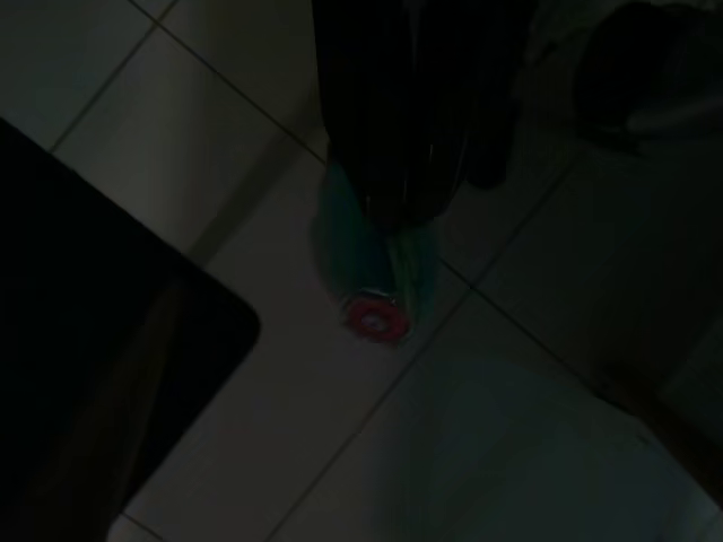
What is the depth value of point [686, 453], in cm? Round it. Return JSON.
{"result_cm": 52}

What is the depth value of point [243, 278], in cm? Round it. Return JSON.
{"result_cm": 68}

What is the depth value of point [114, 72], in cm? Round it. Return JSON.
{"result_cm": 63}

What is the depth value of point [227, 383], in cm? Round it. Return JSON.
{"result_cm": 71}

What is the depth value of point [102, 86], in cm? Round it. Return JSON.
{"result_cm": 63}

What is the depth value of point [453, 295], in cm? Round it. Return JSON.
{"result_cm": 69}

